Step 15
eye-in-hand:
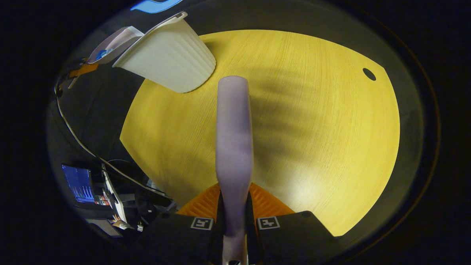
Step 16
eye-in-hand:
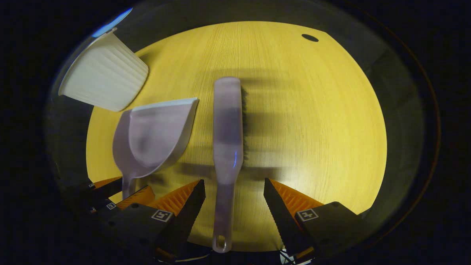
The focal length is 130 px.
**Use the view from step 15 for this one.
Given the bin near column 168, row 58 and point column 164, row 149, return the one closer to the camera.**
The bin near column 168, row 58.

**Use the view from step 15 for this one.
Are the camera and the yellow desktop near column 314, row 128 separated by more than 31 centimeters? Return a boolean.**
False

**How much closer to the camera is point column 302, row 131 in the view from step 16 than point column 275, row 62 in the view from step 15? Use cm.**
3.7 centimeters.

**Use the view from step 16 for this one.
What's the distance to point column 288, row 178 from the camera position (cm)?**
Around 14.5 centimeters.

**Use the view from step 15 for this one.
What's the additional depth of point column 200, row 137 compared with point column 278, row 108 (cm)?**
Around 3.6 centimeters.

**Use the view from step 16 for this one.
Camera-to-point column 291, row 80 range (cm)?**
Around 16.2 centimeters.

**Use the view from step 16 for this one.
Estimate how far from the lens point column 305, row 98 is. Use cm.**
Around 15.6 centimeters.

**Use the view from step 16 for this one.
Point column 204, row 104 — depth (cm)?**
Around 17.5 centimeters.

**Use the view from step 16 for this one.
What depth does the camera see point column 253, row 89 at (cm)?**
Around 16.7 centimeters.

